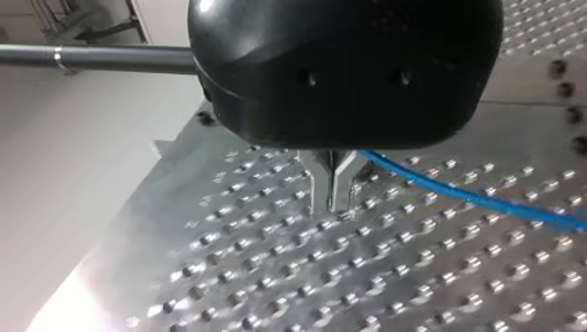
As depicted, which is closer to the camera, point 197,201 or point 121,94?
point 197,201

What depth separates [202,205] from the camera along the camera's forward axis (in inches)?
9.57

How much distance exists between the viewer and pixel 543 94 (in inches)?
11.19

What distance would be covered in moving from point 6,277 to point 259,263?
1313 mm

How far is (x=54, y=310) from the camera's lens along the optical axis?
0.207 metres

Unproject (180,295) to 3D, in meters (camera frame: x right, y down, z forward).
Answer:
(-0.055, 0.055, 0.198)

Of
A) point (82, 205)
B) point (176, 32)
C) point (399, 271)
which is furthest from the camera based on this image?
point (176, 32)

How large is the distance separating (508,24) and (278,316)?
326mm

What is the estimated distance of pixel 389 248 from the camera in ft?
0.665

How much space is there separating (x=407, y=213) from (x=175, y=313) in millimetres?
124

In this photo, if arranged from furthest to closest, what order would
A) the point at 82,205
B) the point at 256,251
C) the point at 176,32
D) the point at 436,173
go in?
the point at 176,32 > the point at 82,205 > the point at 436,173 > the point at 256,251

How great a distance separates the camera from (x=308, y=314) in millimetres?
182

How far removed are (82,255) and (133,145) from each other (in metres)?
0.466

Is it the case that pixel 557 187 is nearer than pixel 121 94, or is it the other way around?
pixel 557 187

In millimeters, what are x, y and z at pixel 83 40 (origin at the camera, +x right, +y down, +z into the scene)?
(-1036, -669, 2041)

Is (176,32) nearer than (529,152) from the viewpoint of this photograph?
No

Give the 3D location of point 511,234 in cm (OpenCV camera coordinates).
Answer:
(10.2, 2.7, 20.3)

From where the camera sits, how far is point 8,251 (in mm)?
1274

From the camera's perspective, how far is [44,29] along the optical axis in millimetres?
1894

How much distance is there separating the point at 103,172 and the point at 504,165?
4.765 feet

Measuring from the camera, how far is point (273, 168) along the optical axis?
0.260m

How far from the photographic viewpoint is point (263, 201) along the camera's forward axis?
23.8 centimetres

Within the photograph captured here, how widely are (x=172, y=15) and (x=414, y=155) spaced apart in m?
1.702
